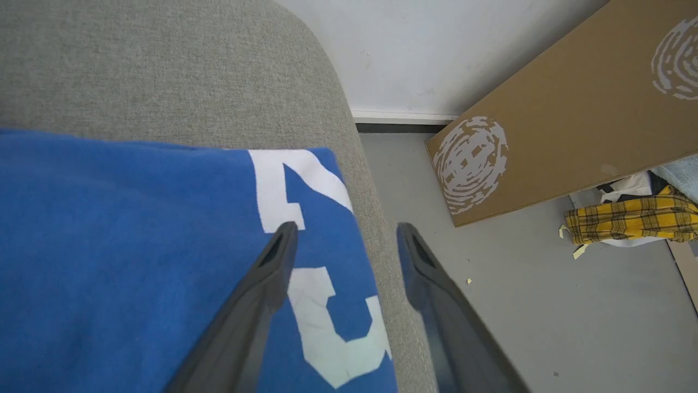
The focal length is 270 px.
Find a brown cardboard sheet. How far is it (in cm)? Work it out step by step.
Location: (572, 109)
Edge pixels: (553, 45), (595, 184)
Apparent span = sqrt((595 - 553)^2 + (184 - 45)^2) = 145 px
True span ≈ 23.9 cm
Distance from the camera = focal length * true span / apparent span = 270 * 23.9 / 145 = 44.5 cm
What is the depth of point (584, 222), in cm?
80.6
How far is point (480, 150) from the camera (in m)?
0.582
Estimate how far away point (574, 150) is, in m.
0.431
